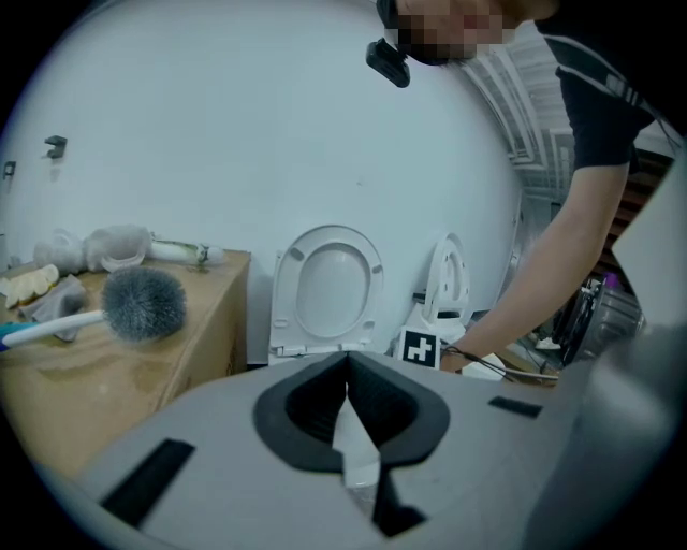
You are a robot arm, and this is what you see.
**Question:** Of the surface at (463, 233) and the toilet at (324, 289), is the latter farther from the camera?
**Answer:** no

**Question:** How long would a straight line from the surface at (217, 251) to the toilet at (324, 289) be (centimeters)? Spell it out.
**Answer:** thirty-two centimetres

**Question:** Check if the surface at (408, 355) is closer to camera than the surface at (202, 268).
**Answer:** yes

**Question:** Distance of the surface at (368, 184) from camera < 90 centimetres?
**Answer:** yes

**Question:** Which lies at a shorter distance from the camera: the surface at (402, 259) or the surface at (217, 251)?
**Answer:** the surface at (217, 251)

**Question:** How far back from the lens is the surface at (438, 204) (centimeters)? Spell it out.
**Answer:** eighty-five centimetres

